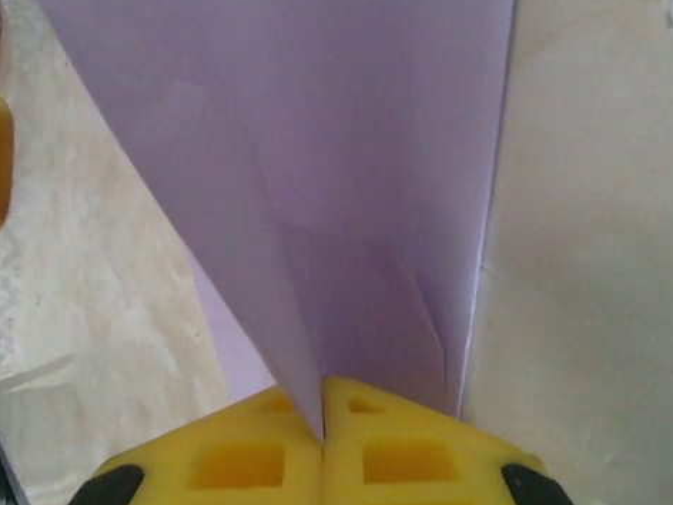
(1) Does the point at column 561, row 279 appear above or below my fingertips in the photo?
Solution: Above.
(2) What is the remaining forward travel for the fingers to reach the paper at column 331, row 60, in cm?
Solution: 4.1 cm.
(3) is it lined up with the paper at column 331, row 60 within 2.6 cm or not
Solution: No.
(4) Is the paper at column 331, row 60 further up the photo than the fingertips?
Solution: Yes.
